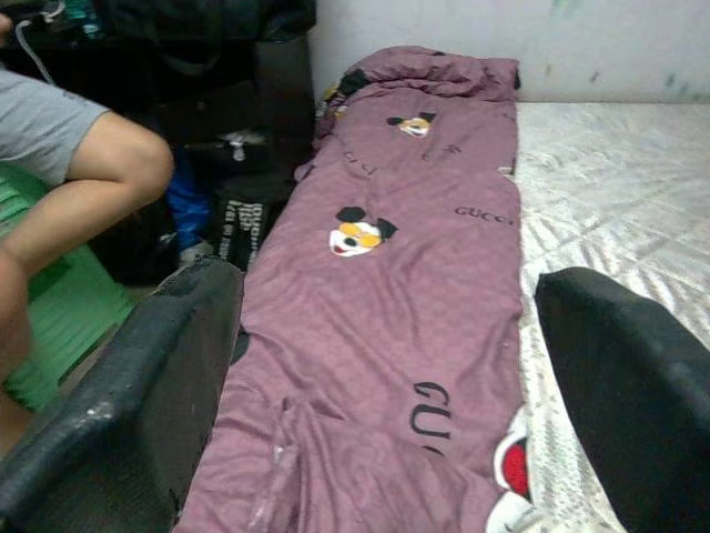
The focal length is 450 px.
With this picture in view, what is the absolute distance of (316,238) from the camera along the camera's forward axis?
76.9cm

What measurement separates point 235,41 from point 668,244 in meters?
0.905

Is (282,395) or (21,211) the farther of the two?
(21,211)

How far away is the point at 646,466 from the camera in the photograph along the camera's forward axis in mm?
67

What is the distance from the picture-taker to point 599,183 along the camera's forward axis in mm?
885

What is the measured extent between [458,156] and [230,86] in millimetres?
549

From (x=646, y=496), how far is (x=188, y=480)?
0.235 feet

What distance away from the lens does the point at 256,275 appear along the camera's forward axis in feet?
2.317

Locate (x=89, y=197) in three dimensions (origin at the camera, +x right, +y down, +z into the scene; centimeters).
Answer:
(-50.5, -12.0, 84.4)

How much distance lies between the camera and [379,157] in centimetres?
97.0

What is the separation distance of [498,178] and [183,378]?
85.9cm

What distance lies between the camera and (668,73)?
117.9 cm

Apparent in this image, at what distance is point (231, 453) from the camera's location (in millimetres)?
459

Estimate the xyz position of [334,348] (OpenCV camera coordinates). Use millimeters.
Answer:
(-29, 109, 565)

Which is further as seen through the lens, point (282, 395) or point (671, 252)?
point (671, 252)

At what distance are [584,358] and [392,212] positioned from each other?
2.390 ft

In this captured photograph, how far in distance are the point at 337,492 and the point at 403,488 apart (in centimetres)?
5.7

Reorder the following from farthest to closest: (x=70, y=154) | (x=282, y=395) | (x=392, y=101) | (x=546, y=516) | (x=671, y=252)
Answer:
1. (x=392, y=101)
2. (x=70, y=154)
3. (x=671, y=252)
4. (x=282, y=395)
5. (x=546, y=516)

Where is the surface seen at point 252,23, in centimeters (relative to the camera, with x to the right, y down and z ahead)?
(-21.5, -48.3, 91.8)

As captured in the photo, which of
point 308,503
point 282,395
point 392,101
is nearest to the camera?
point 308,503

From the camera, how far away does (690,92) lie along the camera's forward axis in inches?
47.00

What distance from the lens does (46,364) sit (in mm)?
942

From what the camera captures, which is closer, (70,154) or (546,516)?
(546,516)
